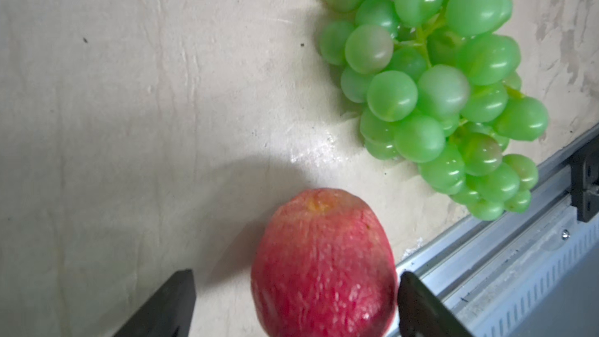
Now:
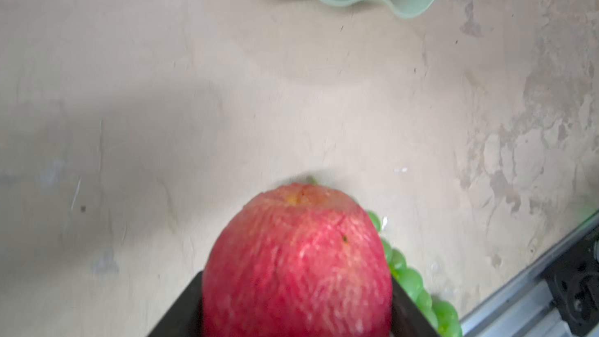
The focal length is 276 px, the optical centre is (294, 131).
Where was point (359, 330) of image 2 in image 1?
moved
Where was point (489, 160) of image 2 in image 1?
[567, 14]
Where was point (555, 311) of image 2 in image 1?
[568, 197]
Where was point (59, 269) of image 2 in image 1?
out of view
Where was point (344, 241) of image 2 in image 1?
moved
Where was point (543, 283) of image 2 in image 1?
[567, 168]
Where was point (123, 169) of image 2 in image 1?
out of view
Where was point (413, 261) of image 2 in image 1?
hidden
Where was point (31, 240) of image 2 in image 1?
out of view
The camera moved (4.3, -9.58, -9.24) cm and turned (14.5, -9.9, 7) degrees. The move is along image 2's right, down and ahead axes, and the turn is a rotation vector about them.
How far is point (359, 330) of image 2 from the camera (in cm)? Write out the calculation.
In image 1: it moved, so can't triangulate
Depth ≈ 6.7 cm
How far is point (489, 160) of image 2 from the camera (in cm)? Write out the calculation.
In image 1: (567, 14)
Lens distortion: small, but non-square pixels can throw off triangulation
Depth ≈ 30.0 cm
